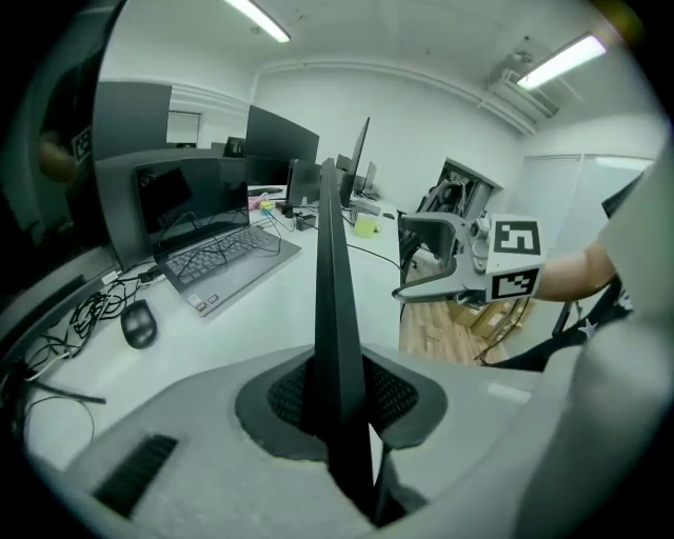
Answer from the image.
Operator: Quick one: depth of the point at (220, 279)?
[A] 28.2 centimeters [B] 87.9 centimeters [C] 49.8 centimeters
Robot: [A] 28.2 centimeters
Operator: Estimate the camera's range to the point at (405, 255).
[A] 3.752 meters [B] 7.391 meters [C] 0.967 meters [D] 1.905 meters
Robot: [C] 0.967 meters
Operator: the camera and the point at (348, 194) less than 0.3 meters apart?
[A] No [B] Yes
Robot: [A] No
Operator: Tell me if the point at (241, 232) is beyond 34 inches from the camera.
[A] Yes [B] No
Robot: [B] No
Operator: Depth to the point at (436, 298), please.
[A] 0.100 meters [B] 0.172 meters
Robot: [B] 0.172 meters
